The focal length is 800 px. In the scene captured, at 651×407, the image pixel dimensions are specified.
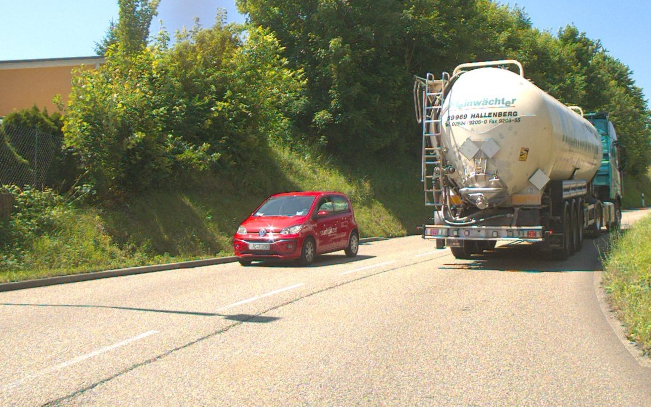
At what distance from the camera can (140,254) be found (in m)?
17.0

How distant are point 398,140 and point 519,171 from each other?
68.7ft

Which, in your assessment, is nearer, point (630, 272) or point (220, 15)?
point (630, 272)

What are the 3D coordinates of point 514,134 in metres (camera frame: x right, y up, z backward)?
(3.50, 1.22, -14.80)

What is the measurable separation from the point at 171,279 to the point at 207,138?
29.4ft

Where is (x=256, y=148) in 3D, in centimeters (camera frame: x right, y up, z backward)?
(-206, 156, -2394)

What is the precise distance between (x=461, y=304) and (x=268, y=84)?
54.9 ft

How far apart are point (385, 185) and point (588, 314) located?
22200 millimetres

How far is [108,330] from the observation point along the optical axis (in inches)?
367

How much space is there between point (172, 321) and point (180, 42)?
16038mm

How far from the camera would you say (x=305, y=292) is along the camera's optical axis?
12348mm

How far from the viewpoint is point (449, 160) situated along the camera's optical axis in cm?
1534

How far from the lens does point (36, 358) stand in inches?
305

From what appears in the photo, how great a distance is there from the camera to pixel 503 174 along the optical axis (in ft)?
48.8

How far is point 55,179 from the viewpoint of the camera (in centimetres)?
1712

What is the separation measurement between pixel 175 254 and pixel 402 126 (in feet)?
66.1

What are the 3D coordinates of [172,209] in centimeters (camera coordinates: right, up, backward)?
(-375, -14, -1973)

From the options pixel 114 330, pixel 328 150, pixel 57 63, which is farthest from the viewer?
pixel 328 150

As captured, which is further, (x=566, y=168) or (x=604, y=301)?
(x=566, y=168)

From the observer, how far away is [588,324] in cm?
928

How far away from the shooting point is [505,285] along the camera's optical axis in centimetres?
1306

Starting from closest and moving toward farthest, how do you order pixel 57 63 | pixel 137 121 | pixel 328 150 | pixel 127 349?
pixel 127 349, pixel 137 121, pixel 57 63, pixel 328 150
